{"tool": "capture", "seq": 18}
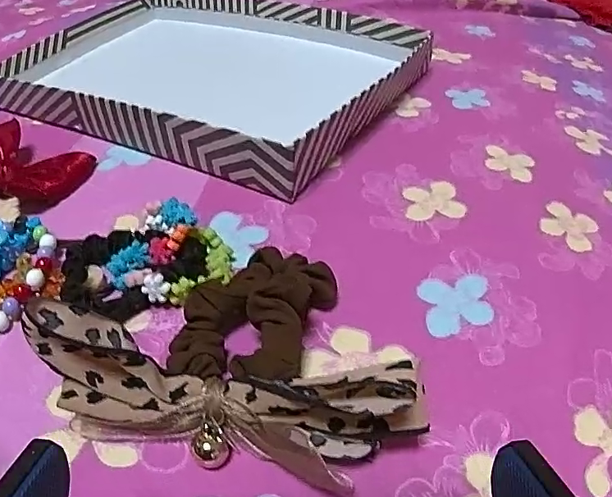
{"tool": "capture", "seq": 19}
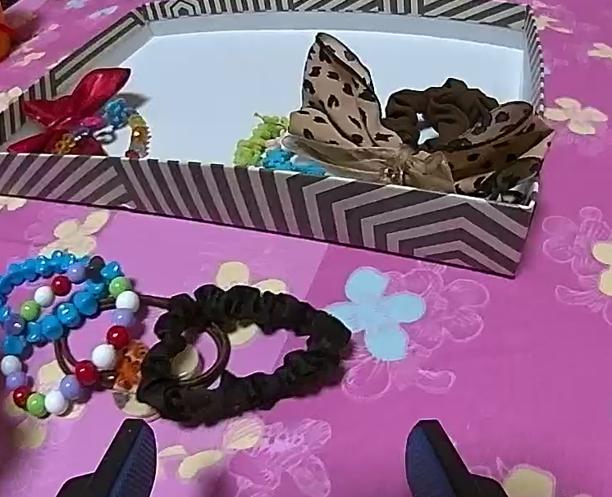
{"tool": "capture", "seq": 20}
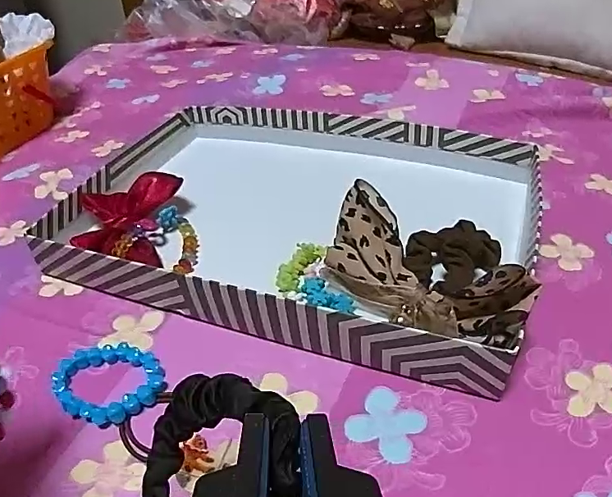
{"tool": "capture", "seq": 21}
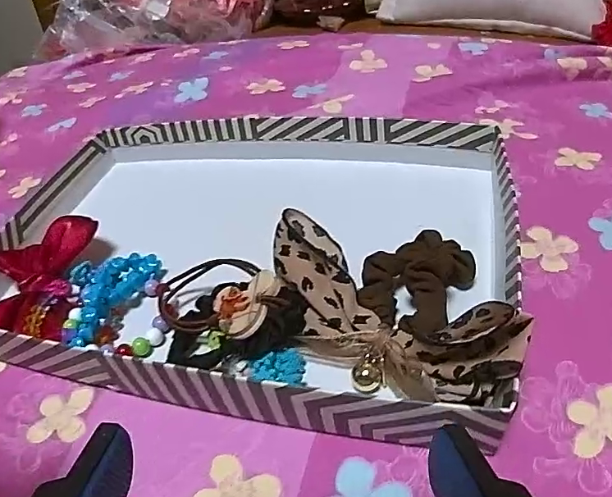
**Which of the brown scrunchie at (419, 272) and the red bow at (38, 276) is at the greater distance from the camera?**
the red bow

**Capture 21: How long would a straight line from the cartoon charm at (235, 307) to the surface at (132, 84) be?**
52.2 centimetres

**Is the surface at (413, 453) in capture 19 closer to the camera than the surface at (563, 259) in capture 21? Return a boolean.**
true

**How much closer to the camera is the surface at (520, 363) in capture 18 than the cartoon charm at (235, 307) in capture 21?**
3.5 centimetres

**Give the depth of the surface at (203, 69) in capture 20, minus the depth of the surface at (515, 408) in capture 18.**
55.1 centimetres

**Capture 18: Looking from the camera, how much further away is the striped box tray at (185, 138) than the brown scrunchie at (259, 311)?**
9.4 centimetres

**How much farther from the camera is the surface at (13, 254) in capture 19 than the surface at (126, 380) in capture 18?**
7.8 centimetres

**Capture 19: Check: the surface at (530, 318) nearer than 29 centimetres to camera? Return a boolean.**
true

